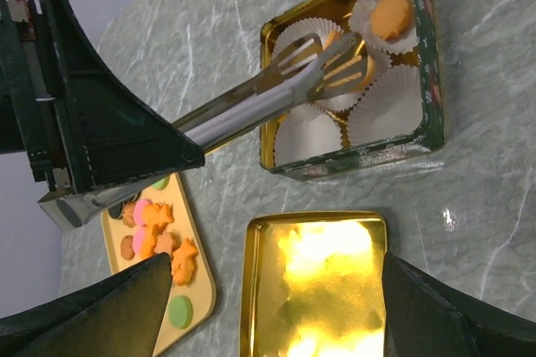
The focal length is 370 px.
Give the horizontal offset in the image from the fingertips to the orange cookie @ [394, 11].
Right: 10.1 cm
Would moving the gripper 40 cm in its pointing direction leave it still before the orange cookie @ [394, 11]? True or false?
False
